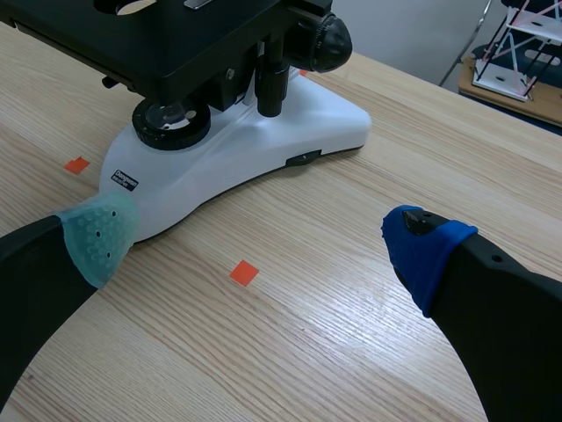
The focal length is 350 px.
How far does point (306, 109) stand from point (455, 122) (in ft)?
0.751

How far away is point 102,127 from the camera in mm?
393

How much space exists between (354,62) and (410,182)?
233mm

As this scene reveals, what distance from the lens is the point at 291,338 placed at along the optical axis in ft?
0.928

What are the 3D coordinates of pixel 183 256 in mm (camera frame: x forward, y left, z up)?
(315, 95, -43)

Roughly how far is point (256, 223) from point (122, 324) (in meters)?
0.146

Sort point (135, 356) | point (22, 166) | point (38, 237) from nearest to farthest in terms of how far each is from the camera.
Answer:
point (38, 237)
point (135, 356)
point (22, 166)

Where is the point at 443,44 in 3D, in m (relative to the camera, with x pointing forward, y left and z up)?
(1.365, -0.632, 0.662)

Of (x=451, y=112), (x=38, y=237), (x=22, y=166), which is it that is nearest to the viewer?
(x=38, y=237)

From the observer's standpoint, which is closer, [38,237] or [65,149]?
[38,237]

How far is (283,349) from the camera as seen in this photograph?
0.911 feet

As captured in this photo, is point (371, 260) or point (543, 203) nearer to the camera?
point (371, 260)

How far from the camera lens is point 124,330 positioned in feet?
0.898

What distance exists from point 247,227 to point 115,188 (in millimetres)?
122

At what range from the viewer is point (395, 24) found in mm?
1301

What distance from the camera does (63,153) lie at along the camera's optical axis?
1.205 ft

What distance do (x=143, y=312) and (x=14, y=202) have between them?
0.178 meters

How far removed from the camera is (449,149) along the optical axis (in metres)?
0.428

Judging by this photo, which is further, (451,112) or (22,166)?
(451,112)

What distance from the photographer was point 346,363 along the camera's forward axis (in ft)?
0.905

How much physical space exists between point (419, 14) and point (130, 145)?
4.427 feet

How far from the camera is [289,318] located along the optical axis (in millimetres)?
292

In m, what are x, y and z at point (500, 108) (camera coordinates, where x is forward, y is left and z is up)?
(1.002, -0.630, 0.297)
